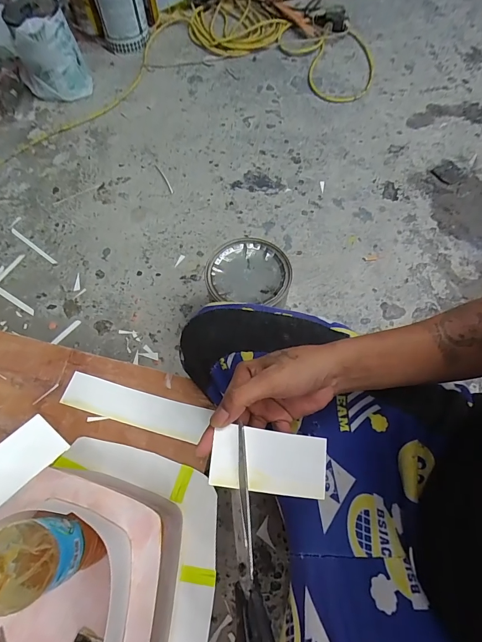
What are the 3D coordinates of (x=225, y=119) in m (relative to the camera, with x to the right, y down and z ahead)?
(-0.051, -0.638, 1.154)

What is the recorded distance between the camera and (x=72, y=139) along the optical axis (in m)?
1.137

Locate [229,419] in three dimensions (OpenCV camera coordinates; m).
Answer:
(-0.010, 0.085, 0.288)

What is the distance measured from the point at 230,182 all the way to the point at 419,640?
103.3 cm

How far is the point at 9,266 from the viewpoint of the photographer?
3.013 ft

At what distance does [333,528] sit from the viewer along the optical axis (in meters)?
0.352

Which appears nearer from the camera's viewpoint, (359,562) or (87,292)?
(359,562)

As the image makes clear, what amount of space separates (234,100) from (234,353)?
1063mm

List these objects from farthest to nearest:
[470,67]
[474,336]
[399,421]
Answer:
1. [470,67]
2. [399,421]
3. [474,336]

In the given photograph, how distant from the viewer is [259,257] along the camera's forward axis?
2.236ft

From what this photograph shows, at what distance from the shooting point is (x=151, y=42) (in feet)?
4.302

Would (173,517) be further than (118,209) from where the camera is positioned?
No

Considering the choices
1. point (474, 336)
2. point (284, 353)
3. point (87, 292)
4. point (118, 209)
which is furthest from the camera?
point (118, 209)

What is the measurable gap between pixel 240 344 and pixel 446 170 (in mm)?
972

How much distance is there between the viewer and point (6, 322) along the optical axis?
842 millimetres

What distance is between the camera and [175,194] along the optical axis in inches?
39.98

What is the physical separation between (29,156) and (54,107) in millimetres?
229

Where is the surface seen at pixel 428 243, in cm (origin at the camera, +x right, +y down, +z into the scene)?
(49.7, -20.3, 94.0)

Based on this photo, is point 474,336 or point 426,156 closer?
point 474,336

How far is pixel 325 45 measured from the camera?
1278 millimetres

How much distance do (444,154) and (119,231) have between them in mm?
977

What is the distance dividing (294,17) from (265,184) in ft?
2.601

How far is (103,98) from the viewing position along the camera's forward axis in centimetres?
119.9
